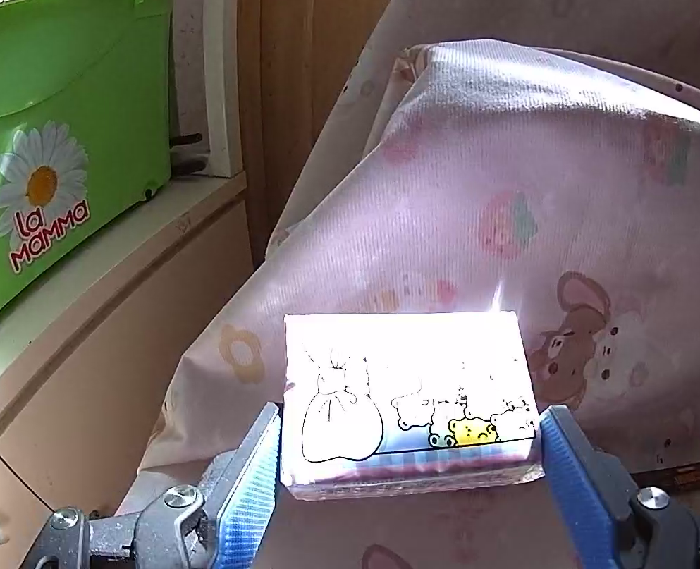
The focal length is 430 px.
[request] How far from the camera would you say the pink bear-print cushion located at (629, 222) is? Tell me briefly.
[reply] 164 millimeters, roughly.
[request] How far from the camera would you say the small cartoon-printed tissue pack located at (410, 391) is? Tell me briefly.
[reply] 113 millimeters, roughly.
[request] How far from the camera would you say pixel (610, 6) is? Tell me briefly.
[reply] 255 millimeters, roughly.
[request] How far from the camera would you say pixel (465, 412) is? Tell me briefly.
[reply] 109 millimeters, roughly.
